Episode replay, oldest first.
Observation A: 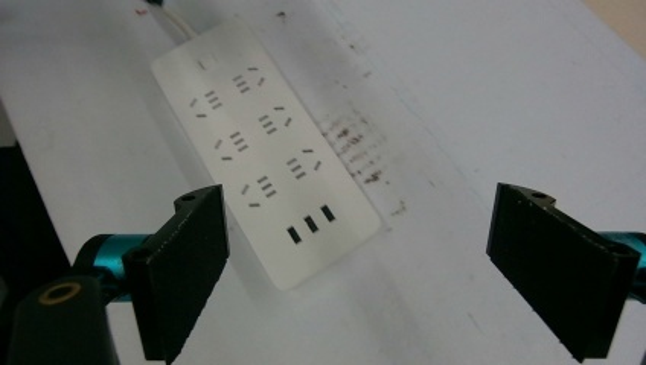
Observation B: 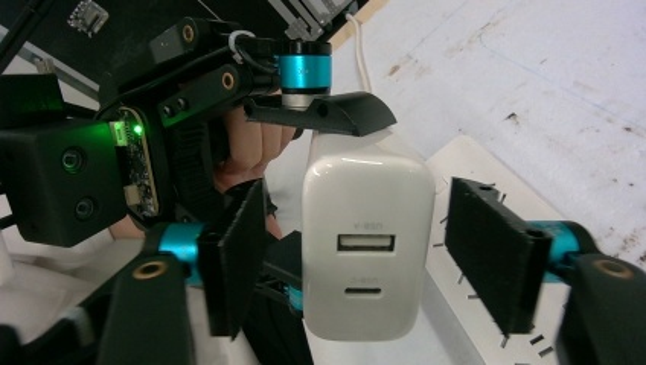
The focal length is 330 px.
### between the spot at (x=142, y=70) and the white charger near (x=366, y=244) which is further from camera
The spot at (x=142, y=70), by depth.

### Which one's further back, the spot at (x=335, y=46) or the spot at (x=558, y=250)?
The spot at (x=335, y=46) is the more distant one.

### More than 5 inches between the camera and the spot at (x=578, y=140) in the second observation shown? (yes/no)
yes

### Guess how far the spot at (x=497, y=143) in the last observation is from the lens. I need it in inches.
Its depth is about 10.8 inches.

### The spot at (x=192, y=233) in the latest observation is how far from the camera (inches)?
Somewhere near 2.9 inches.

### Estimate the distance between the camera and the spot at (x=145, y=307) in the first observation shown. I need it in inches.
That's 2.5 inches.

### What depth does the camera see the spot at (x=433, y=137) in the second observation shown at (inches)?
Depth: 12.5 inches.

